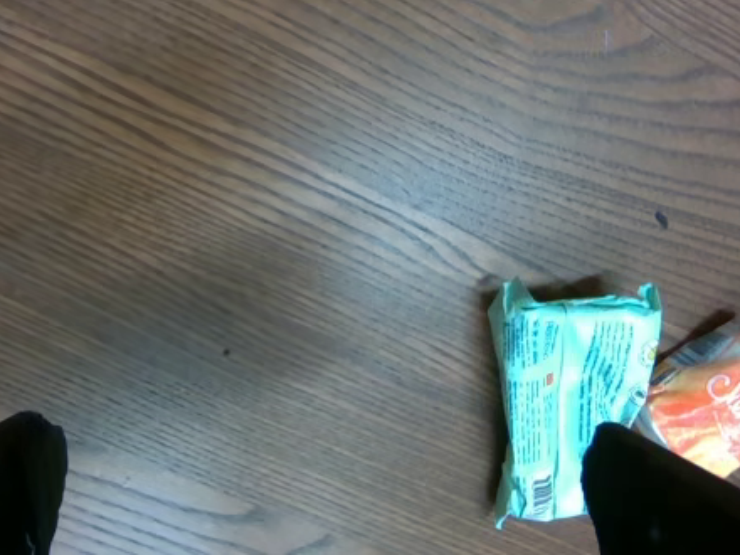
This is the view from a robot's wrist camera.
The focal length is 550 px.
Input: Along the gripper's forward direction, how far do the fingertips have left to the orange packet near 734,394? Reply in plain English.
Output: Around 12.2 cm to go.
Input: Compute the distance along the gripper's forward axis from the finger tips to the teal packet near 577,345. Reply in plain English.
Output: Still 12.1 cm.
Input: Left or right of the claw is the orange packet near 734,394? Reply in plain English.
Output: Right.
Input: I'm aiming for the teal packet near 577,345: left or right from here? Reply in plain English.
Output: It's right for the teal packet near 577,345.
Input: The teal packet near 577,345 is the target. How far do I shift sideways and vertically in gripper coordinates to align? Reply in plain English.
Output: To line the gripper up with the teal packet near 577,345 in its own frame, it should move 11.1 cm to the right and 6.5 cm down.
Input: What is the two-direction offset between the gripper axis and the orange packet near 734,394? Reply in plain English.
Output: The gripper should go 18.8 cm to the right and 9.3 cm down.
